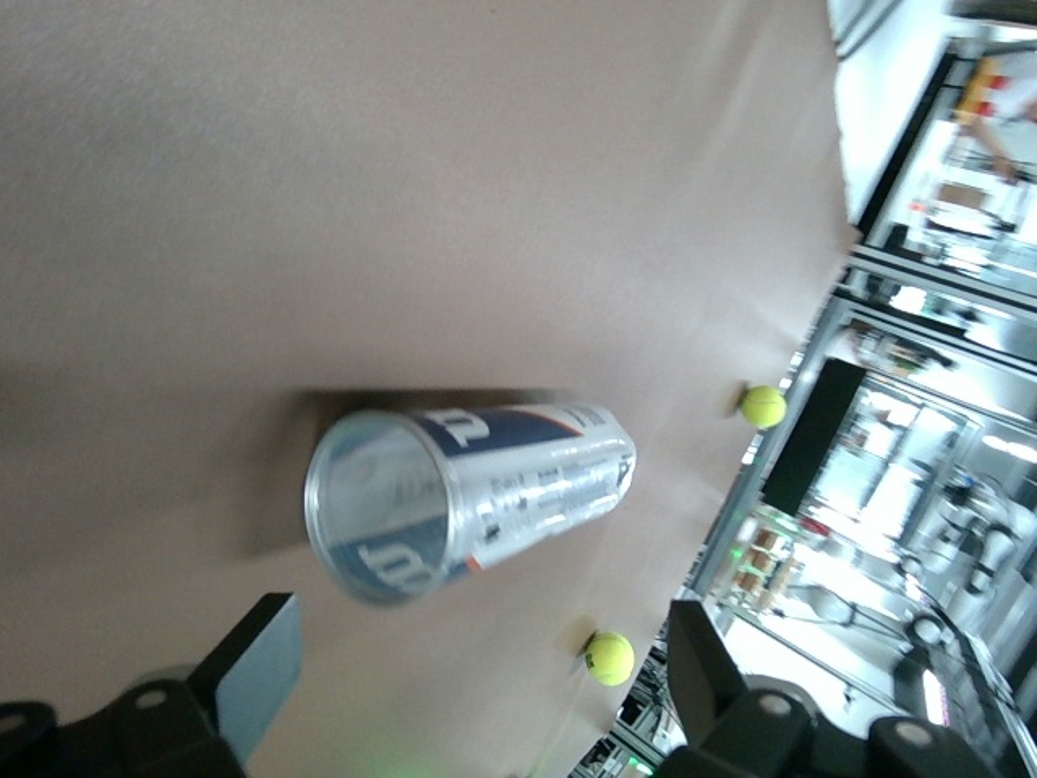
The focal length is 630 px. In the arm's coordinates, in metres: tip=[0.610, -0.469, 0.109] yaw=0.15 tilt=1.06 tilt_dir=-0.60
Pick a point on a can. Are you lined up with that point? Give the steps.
Can: pixel (426, 498)
Spot straight below the gripper: (230, 446)
Error right in the image ≈ 0.040 m
Error up in the image ≈ -0.030 m
Image right, in the arm's axes = (cos(yaw), sin(yaw)) = (cos(0.15), sin(0.15)) = (0.989, 0.149)
Image up, in the arm's axes = (-sin(yaw), cos(yaw)) = (-0.149, 0.989)
Move = error right · image right + error up · image up = 0.040 · (0.989, 0.149) + (-0.030) · (-0.149, 0.989) = (0.044, -0.024) m
Target = tip + move = (0.610, -0.469) + (0.044, -0.024) = (0.654, -0.493) m
Length of the move = √(0.044² + (-0.024)²) = 0.050 m
Lined up (within 0.02 m)? 0.050 ≥ 0.02, so no
